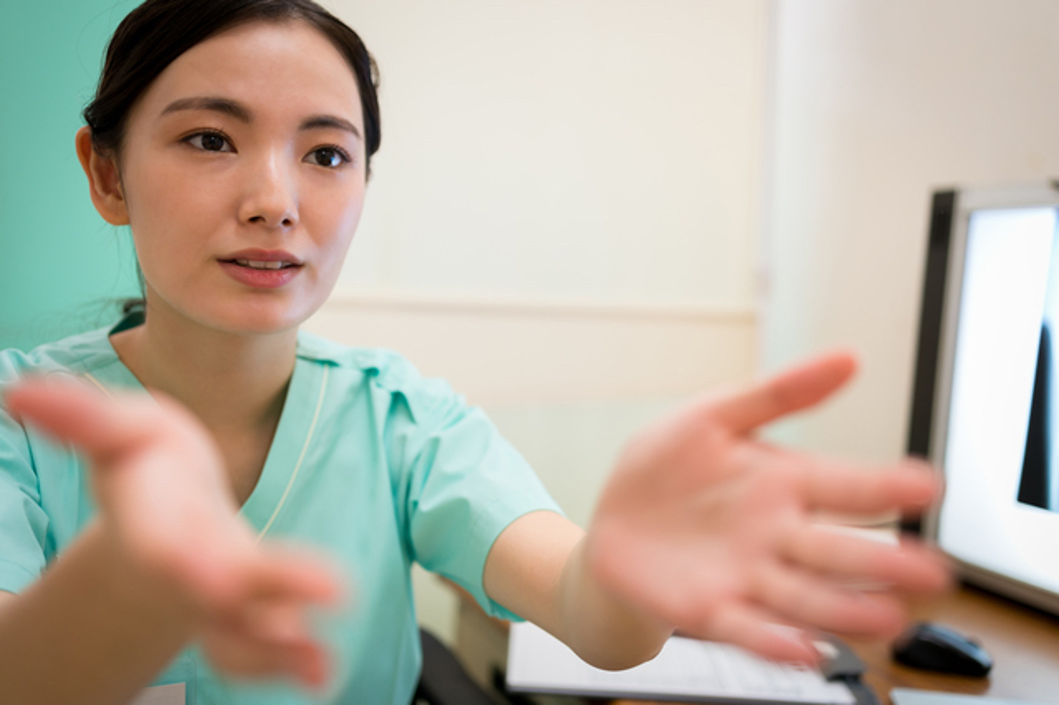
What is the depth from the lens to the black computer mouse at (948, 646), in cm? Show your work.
Edge pixels: (894, 644), (992, 664)
True size across the line of sight ≈ 11.5 cm
Size in pixels = √((992 − 894)² + (664 − 644)²) = 100 px
Focal length ≈ 640 px
Distance from the camera = focal length × true size / size in pixels = 640 × 11.5 / 100 = 73.6 cm
